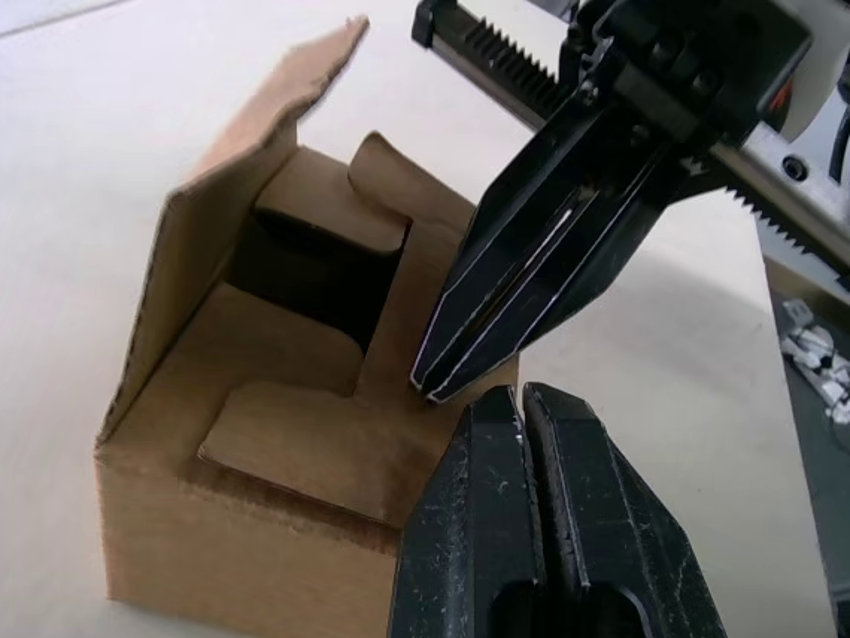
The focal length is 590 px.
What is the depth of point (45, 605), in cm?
12.0
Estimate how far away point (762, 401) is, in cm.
28.7
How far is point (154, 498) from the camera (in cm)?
9.1
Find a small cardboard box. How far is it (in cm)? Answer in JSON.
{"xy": [270, 447], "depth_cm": 9.3}
